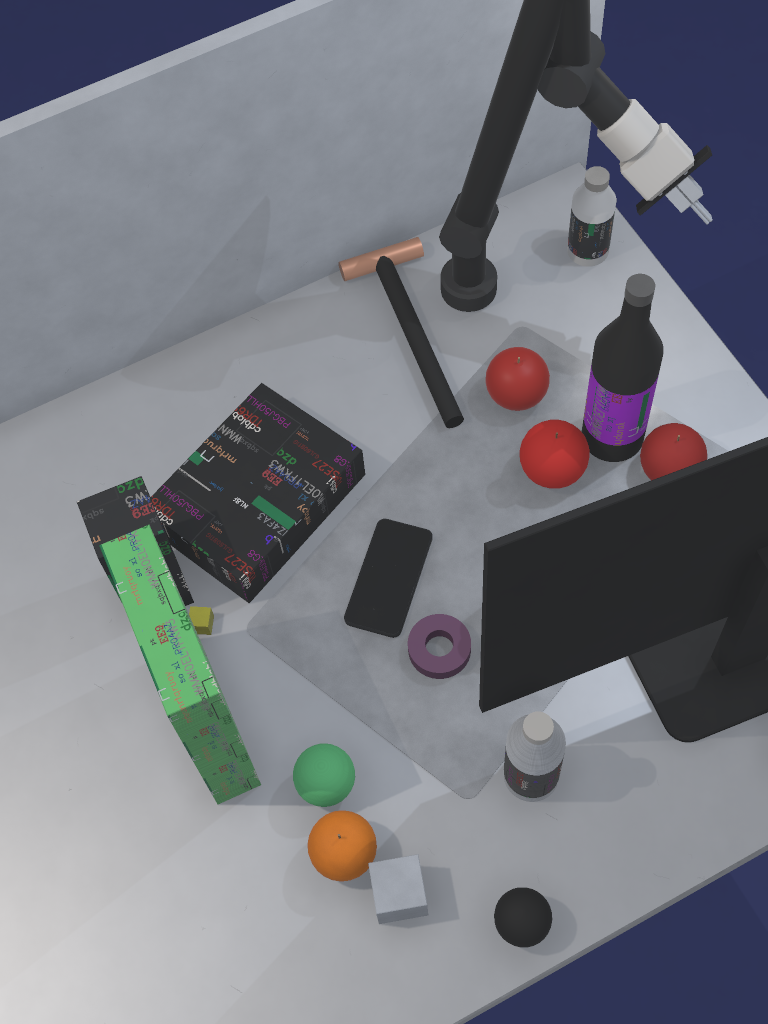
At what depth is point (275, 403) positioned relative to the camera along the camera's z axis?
1664mm

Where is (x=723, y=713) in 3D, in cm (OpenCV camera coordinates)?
(37.1, 22.0, 150.9)

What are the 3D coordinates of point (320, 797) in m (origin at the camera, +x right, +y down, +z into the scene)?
(-0.067, 0.299, 1.448)

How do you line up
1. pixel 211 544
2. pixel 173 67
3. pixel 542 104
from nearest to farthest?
pixel 173 67, pixel 211 544, pixel 542 104

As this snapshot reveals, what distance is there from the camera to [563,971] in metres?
2.121

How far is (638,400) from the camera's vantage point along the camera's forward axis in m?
1.552

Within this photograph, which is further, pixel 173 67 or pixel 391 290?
pixel 391 290

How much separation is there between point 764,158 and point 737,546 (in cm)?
179.9

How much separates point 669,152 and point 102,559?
0.736 metres

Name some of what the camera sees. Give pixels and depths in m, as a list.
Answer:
- box (179,664): 1.266 m
- hammer (407,317): 1.754 m

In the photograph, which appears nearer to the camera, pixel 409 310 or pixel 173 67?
pixel 173 67

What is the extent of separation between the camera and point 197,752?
1348mm

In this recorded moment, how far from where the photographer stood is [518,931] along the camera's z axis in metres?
1.372

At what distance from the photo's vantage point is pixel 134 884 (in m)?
1.465

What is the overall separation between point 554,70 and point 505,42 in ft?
0.785

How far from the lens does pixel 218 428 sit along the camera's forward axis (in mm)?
1652

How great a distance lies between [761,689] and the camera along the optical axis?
1.520 meters

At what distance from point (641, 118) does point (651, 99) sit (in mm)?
1586
